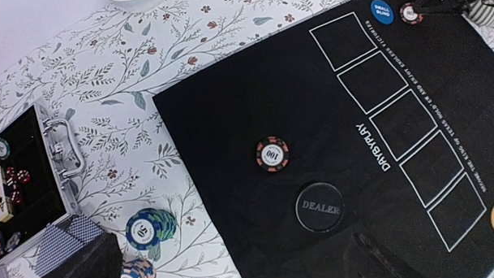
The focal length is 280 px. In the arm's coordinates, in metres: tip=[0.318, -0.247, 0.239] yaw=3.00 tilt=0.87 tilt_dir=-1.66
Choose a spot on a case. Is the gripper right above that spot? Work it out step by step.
Case: at (42, 142)
Where the gripper would land: (246, 236)
Error right in the picture ~ -0.294 m
Error up in the picture ~ 0.106 m
Picture right, in the arm's axes = (cos(yaw), sin(yaw)) = (cos(3.00), sin(3.00)) = (-0.990, 0.141)
Picture up, in the arm's axes = (-sin(yaw), cos(yaw)) = (-0.141, -0.990)
Move = error right * picture right + error up * picture up = -0.294 * (-0.990, 0.141) + 0.106 * (-0.141, -0.990) = (0.276, -0.146) m
Goal = tip + move = (0.318, -0.247) + (0.276, -0.146) = (0.594, -0.393) m
Distance to move = sqrt(0.276**2 + (-0.146)**2) = 0.312 m
Lined up (within 0.02 m)? 0.312 >= 0.02, so no
